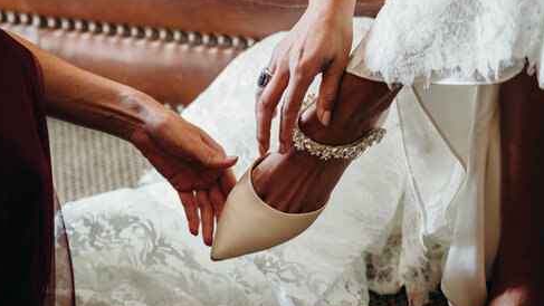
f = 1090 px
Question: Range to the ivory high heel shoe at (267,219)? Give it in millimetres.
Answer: Around 1004 mm

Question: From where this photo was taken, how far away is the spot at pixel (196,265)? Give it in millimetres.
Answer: Around 1104 mm

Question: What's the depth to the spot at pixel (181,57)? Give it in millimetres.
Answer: Around 1451 mm

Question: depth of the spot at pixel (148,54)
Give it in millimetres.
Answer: Around 1466 mm

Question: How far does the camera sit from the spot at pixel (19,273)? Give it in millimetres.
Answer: Around 903 mm

